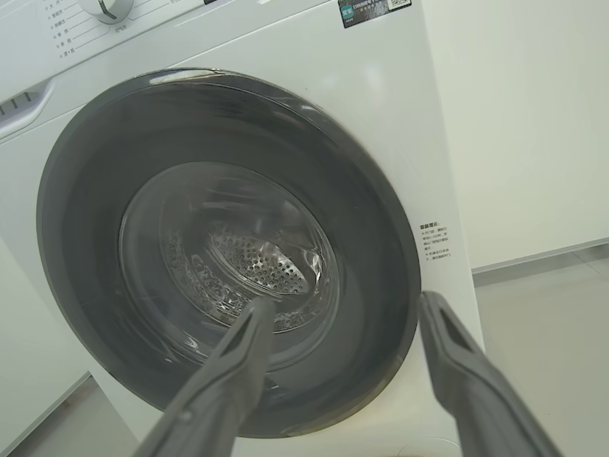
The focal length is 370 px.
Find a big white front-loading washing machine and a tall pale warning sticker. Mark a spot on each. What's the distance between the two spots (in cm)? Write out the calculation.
Big white front-loading washing machine: at (199, 147), depth ≈ 39.4 cm
Tall pale warning sticker: at (435, 241), depth ≈ 42.5 cm
Difference in the image plane ≈ 28.1 cm
Depth difference = 42.5 - 39.4 = 3.1 cm
Straight-line distance = √(difference in the image plane² + depth difference²) = √(28.1² + 3.1²) = 28.3 cm
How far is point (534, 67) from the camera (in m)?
0.923
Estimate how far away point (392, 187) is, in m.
0.375
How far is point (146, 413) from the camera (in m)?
0.576
